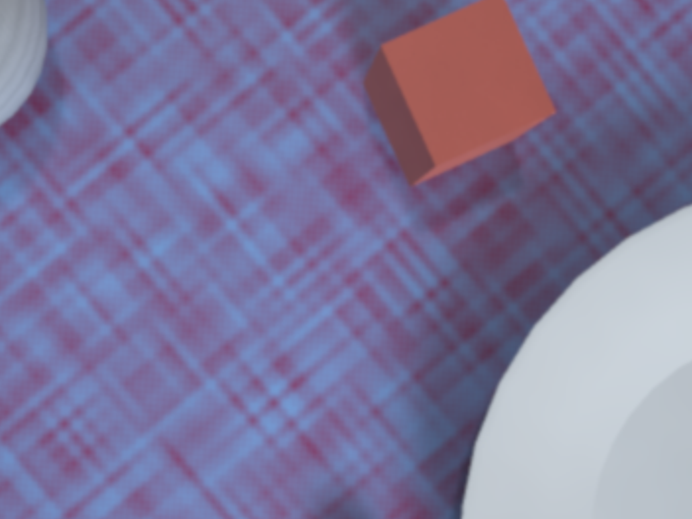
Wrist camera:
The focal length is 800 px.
| true distance point 612,177 to the block at 457,89 | 6.9 cm. |
| point 677,232 distance to camera | 23.3 cm. |
| the block at 457,89 vs point 612,177 farther | Point 612,177. |
| sensor-to-point 50,429 distance | 23.0 cm. |
| depth to point 20,409 | 22.9 cm. |
